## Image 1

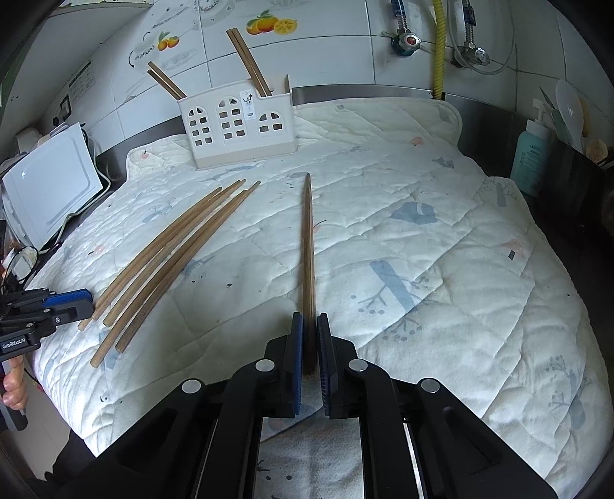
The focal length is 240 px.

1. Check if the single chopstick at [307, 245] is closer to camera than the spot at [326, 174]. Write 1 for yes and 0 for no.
1
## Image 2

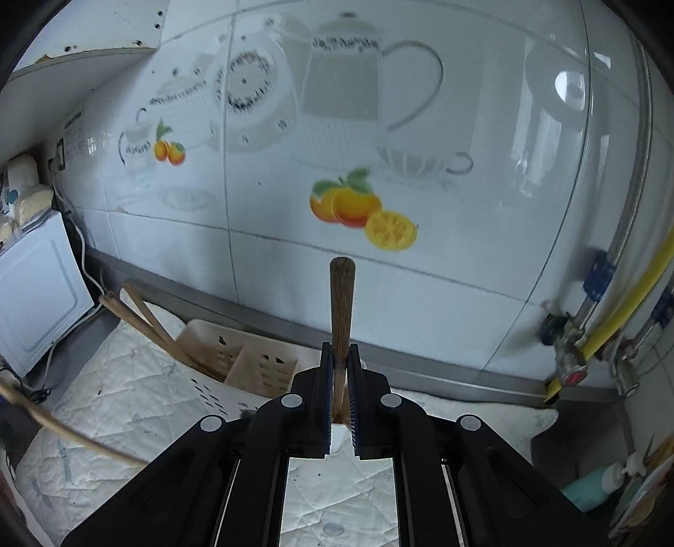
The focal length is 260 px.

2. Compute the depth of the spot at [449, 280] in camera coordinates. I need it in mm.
229mm
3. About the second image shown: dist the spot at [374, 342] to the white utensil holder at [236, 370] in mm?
160mm
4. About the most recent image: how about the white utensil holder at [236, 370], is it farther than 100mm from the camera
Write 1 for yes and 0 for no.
1
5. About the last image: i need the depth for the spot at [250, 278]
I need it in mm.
304mm
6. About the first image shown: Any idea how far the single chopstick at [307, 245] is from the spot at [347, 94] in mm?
348mm
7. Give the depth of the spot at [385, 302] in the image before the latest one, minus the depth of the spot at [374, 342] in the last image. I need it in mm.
-168mm
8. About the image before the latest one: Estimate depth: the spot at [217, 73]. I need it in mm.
351mm
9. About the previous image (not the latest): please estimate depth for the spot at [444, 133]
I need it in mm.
342mm
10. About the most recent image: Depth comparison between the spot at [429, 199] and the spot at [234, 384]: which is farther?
The spot at [234, 384]
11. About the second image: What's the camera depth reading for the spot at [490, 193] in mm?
175mm
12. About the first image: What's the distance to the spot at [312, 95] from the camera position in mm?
364mm
